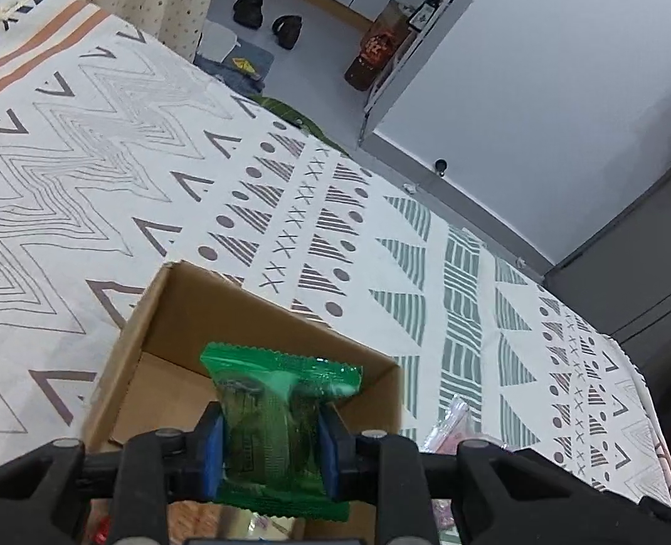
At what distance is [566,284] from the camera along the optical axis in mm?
1674

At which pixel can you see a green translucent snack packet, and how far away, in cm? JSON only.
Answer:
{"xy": [276, 416], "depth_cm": 13.1}

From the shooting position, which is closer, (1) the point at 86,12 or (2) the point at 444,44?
(1) the point at 86,12

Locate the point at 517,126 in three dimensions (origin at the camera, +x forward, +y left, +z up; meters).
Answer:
(1.418, -0.614, 0.482)

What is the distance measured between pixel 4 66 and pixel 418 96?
1266 mm

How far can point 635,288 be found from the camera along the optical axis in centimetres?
131.8

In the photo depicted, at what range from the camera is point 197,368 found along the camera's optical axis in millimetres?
300

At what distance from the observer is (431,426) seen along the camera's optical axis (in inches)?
16.05

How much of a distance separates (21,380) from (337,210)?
36.5 centimetres

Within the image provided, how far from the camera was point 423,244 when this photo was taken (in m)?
0.57

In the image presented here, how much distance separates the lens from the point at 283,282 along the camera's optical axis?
415 mm

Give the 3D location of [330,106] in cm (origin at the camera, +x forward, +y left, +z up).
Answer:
(164.2, 0.8, 60.7)

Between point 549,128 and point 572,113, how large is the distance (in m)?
0.10

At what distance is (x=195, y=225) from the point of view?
0.41m

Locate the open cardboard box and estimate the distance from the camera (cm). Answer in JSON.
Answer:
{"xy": [178, 322], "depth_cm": 27.0}

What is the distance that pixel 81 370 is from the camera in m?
0.27

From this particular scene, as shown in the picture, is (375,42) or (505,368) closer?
(505,368)

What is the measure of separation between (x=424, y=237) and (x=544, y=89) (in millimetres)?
1064

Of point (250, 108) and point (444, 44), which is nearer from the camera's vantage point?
point (250, 108)
